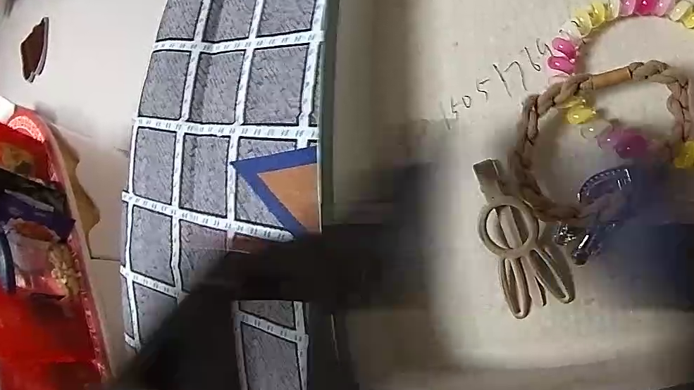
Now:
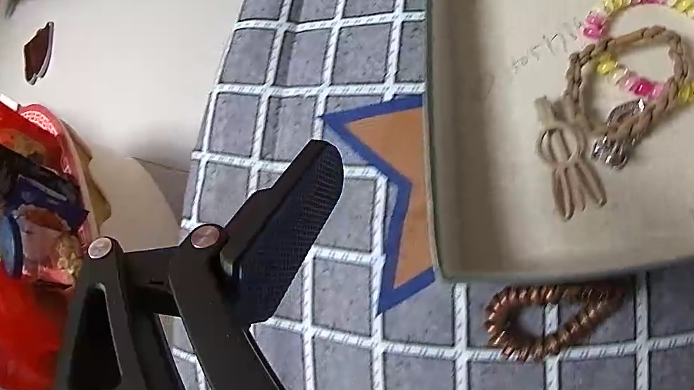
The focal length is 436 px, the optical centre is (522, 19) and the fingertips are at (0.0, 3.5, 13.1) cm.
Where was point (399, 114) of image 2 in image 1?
[312, 168]
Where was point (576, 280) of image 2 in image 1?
out of view
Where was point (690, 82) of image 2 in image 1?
out of view
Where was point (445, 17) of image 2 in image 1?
[363, 42]
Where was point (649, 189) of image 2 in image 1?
[634, 283]
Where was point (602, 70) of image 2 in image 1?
[572, 120]
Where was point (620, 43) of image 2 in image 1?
[599, 84]
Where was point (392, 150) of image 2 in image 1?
[306, 211]
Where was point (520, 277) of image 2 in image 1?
out of view
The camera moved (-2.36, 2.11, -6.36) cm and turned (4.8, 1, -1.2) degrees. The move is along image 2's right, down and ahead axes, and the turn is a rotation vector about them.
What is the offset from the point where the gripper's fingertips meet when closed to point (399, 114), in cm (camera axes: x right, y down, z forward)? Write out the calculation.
In image 1: (312, 168)
Lens distortion: too large to triangulate
Depth by eye ~ 20.6 cm
Right of the camera ~ -6.1 cm
Down from the camera ~ 4.7 cm
Offset = (right, down, depth) - fingertips = (-6.1, 4.7, 20.6) - (0.0, 3.5, 13.1) = (-6.1, 1.2, 7.5) cm
Would the fingertips close on that exact spot? no
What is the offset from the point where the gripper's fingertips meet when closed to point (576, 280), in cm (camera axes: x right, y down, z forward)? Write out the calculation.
In image 1: out of view, so can't triangulate
Depth by eye ~ 13.6 cm
Right of the camera ~ 2.0 cm
Down from the camera ~ 9.4 cm
Offset = (right, down, depth) - fingertips = (2.0, 9.4, 13.6) - (0.0, 3.5, 13.1) = (2.0, 5.9, 0.5) cm
Would the fingertips close on that exact spot? no
